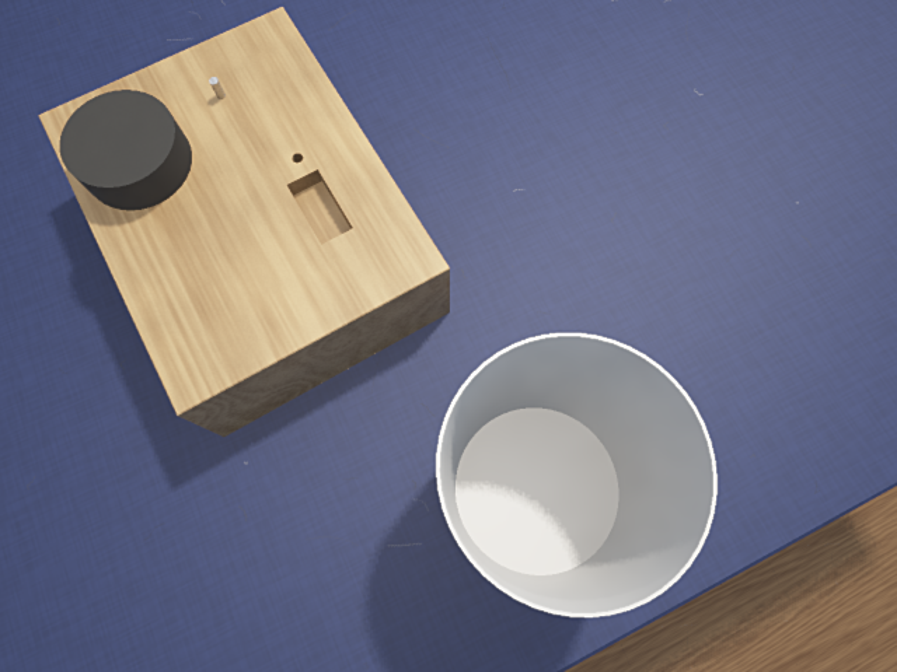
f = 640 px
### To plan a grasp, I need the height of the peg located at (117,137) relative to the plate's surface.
21 mm

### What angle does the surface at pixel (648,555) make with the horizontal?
87°

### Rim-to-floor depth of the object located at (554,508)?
105 mm

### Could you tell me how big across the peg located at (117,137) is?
53 mm

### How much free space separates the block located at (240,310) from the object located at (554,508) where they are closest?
58 mm

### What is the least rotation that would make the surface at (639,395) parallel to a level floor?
88°

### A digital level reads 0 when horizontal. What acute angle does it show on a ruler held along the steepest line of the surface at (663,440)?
87°

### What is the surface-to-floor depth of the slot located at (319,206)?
11 mm

